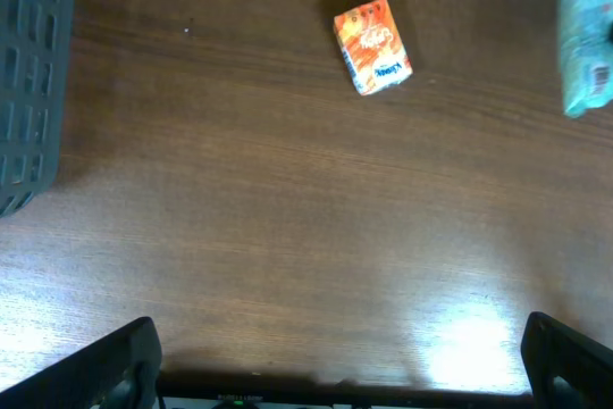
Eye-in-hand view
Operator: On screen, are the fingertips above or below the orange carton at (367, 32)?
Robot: below
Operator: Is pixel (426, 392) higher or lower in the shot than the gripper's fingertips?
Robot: lower
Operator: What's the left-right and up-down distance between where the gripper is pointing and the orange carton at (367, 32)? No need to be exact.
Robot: right 2 centimeters, up 7 centimeters
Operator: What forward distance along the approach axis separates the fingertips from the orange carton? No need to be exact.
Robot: approx. 30 centimeters
